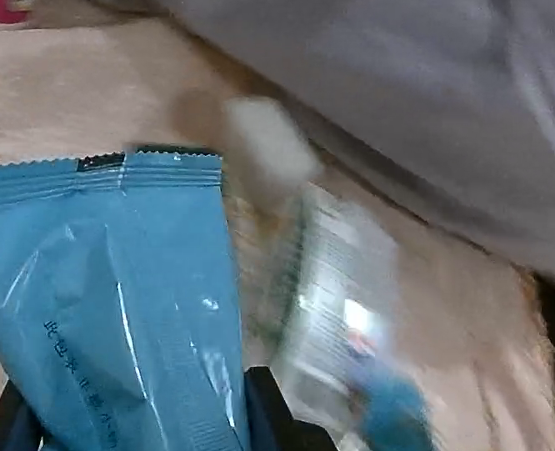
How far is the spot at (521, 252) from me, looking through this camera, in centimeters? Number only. 35.8
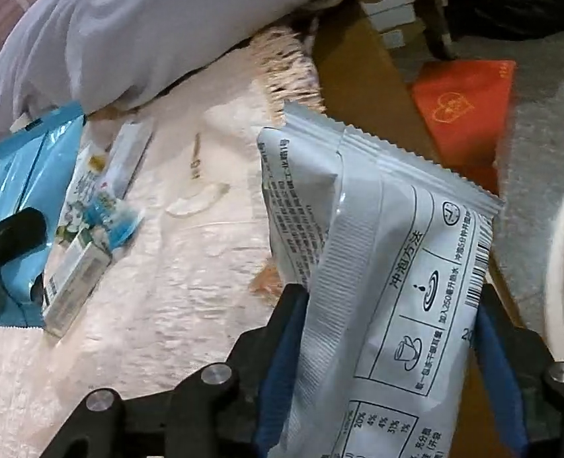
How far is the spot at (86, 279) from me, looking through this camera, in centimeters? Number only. 36.8
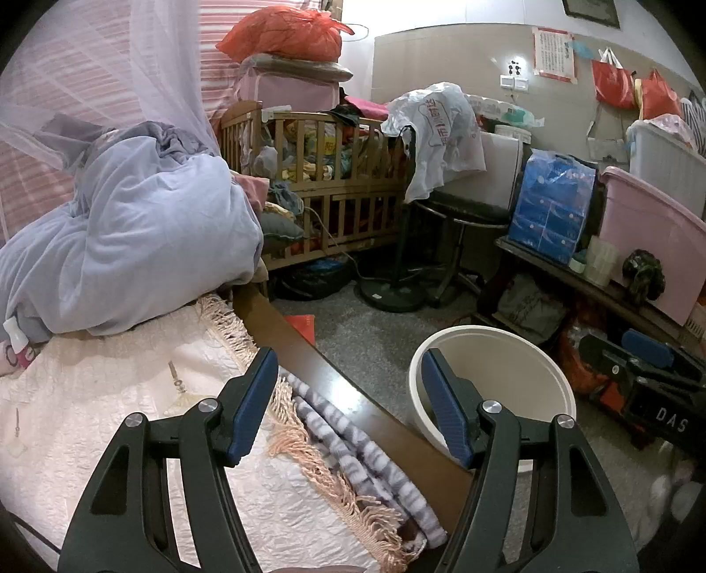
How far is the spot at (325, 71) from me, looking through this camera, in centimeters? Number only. 96.8
